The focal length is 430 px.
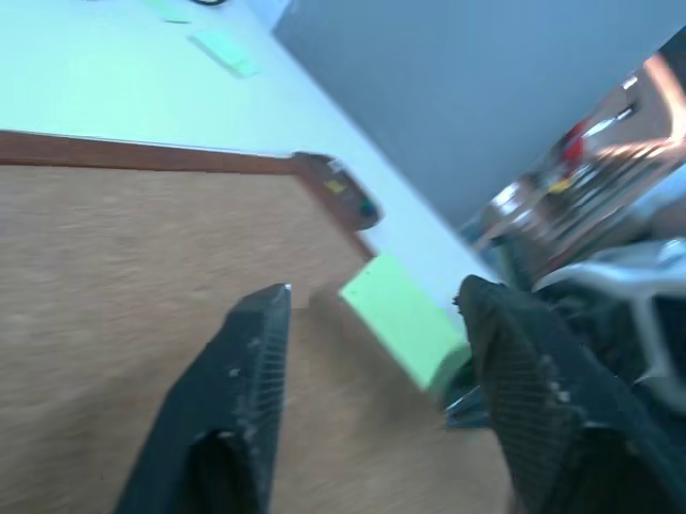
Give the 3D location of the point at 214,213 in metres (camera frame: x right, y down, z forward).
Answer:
(-0.071, -0.026, 0.236)

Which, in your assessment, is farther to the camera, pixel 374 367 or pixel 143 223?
pixel 374 367

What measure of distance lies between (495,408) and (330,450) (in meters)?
0.109

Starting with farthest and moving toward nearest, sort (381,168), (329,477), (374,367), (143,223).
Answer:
(381,168)
(374,367)
(143,223)
(329,477)

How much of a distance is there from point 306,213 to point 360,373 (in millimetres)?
137

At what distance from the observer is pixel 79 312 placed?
0.474 feet

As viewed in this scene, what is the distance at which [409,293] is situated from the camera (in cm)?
20.9

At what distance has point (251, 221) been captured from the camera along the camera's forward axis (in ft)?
0.839

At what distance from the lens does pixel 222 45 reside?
0.490 meters

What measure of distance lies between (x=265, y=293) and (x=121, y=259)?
4.27 inches

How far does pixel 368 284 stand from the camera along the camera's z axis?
203 millimetres

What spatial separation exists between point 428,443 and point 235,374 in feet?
0.606

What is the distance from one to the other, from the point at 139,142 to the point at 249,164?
78 millimetres

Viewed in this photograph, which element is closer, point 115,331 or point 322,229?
point 115,331

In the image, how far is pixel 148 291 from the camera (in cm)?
17.0

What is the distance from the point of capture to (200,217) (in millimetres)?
224

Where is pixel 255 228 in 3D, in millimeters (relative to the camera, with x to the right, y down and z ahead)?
(-52, -19, 254)

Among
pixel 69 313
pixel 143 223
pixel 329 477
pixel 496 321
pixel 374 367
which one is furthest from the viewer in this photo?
pixel 374 367

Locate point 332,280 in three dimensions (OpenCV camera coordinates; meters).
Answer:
(-0.006, 0.012, 0.272)

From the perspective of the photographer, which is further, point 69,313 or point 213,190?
point 213,190

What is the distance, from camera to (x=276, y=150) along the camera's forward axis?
15.26 inches

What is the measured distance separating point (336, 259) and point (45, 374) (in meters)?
0.193

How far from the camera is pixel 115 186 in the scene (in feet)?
0.646
